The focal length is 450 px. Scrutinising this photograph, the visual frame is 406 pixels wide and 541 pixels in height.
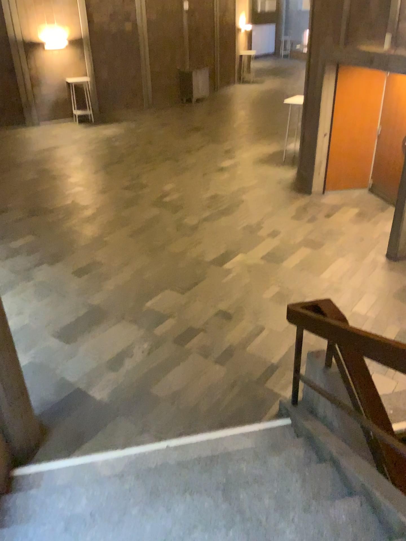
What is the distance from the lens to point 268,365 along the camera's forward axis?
158 inches

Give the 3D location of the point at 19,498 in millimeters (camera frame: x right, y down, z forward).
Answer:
(-1097, 1404, 2695)

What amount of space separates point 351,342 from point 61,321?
327 centimetres

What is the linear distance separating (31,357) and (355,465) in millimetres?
2963

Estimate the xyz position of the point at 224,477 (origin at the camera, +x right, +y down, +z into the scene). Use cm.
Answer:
(13, 125, 264)

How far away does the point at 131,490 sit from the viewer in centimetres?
260

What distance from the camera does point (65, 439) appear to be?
10.7ft

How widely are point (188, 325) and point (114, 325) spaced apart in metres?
0.76

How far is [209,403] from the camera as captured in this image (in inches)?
142

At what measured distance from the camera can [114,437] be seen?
130 inches

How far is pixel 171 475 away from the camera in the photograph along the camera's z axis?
2.72 meters

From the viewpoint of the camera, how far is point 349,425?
300 cm

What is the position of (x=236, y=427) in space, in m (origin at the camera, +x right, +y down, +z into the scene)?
(0.26, 1.22, 3.38)

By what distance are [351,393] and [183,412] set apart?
4.25 feet

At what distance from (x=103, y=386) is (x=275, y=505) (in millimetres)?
1947

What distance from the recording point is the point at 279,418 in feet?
11.2

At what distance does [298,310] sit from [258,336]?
1.36 metres

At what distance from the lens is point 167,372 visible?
3.96m
